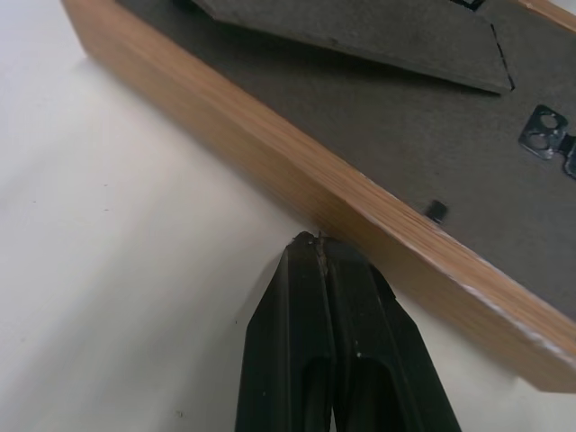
* **the point at [499, 265] depth from viewpoint (cm):** 8.2
* **measured depth of the tabletop seen at [135, 298] (cm):** 9.4
* **measured depth of the point at [499, 408] (cm):** 9.4
* **depth at the point at [256, 248] (cm):** 10.3
* **viewer distance to the point at [558, 210] (cm):** 9.1
